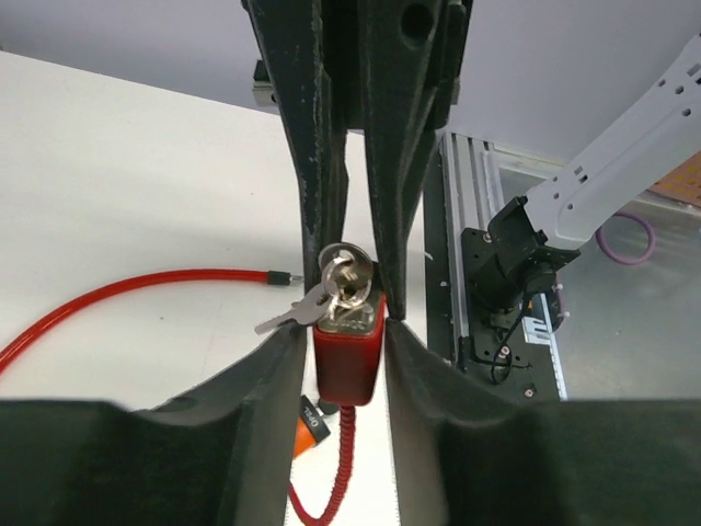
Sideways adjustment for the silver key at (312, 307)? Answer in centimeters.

0.7 cm left

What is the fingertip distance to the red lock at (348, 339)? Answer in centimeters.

~3.6 cm

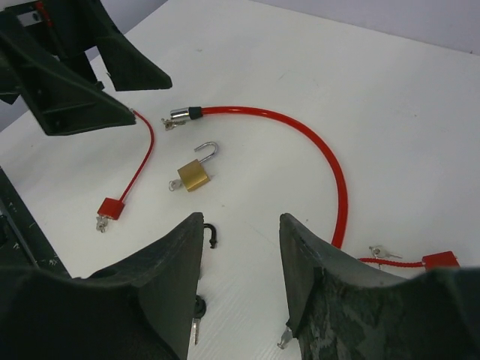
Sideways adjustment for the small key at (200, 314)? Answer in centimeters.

5.3 cm left

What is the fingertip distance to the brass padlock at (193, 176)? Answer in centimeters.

~34.0 cm

